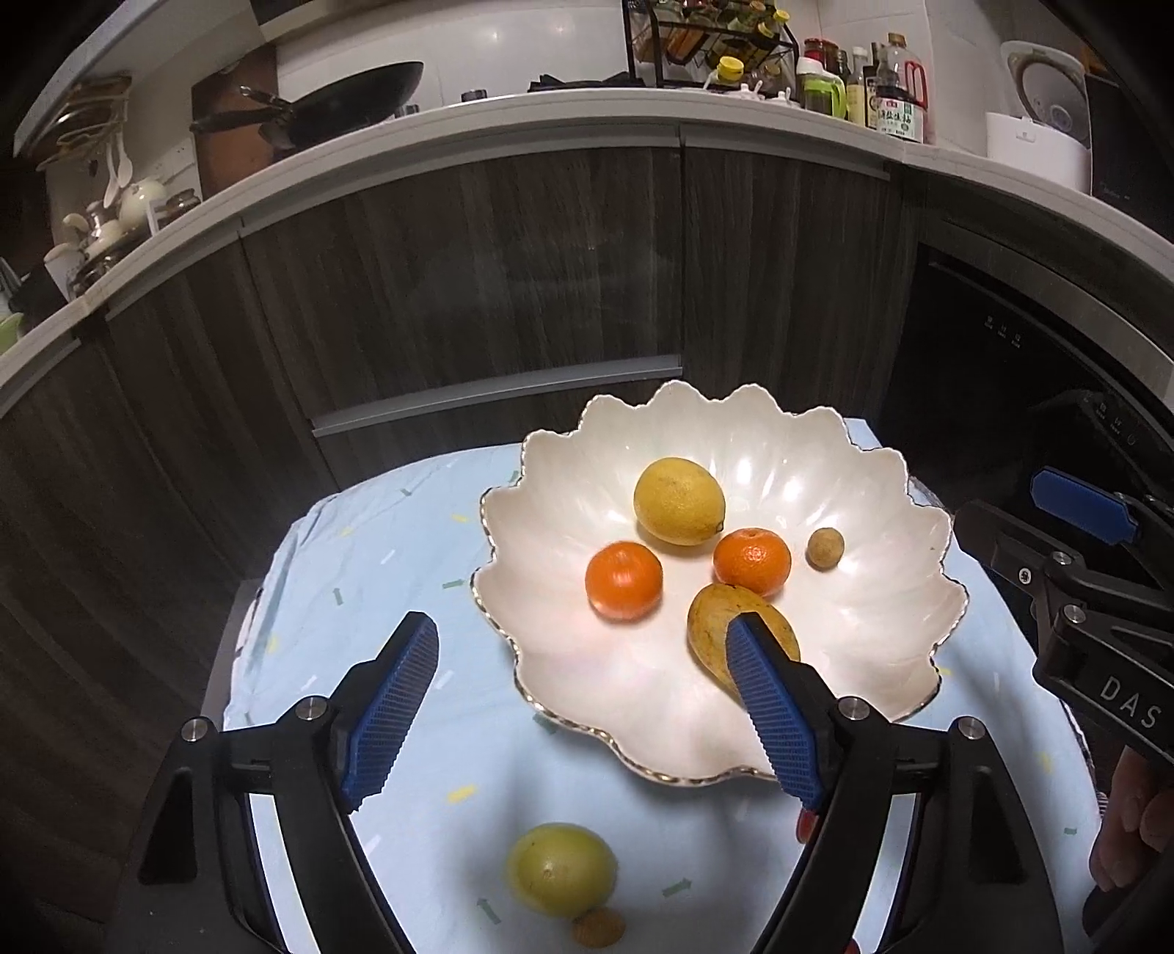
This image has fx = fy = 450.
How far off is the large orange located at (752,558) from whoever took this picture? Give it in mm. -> Its depth is about 242 millimeters.
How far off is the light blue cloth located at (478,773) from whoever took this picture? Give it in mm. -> Its depth is about 201 millimeters.
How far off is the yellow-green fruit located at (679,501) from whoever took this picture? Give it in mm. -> Its depth is about 266 millimeters.
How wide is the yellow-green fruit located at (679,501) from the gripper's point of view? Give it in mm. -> I'd estimate 58 millimeters.
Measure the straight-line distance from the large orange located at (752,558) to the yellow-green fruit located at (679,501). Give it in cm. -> ~5.6 centimeters
